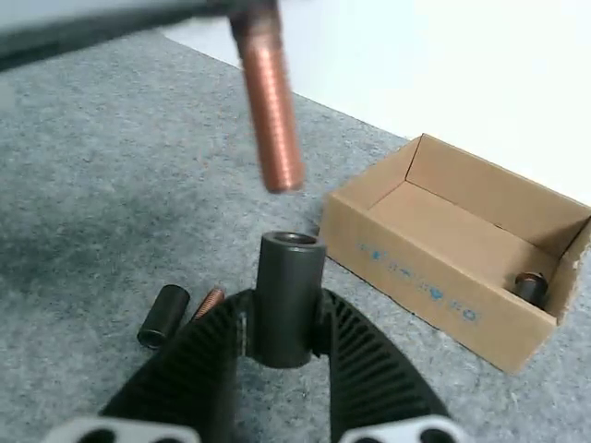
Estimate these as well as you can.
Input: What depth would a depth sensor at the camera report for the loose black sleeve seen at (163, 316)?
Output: 22.8 cm.
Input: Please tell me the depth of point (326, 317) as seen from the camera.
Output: 11.6 cm.
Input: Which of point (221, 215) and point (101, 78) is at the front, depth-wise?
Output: Point (221, 215).
